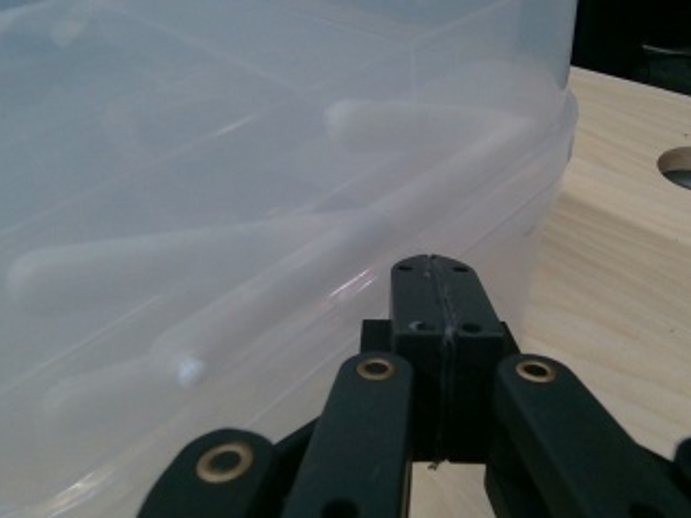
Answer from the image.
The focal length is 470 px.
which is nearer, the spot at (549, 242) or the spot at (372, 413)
The spot at (372, 413)
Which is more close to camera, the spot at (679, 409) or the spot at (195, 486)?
The spot at (195, 486)
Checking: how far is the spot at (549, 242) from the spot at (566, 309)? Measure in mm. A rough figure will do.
About 46 millimetres
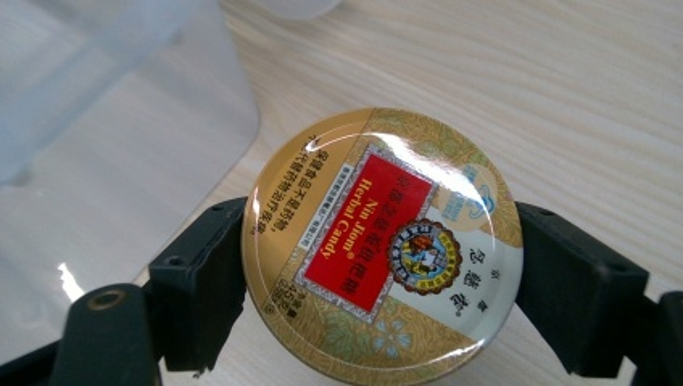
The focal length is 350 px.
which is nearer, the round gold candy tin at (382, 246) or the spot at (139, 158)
The round gold candy tin at (382, 246)
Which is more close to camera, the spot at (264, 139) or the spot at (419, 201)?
The spot at (419, 201)
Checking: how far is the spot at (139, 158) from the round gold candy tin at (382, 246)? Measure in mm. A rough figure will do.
About 168 millimetres
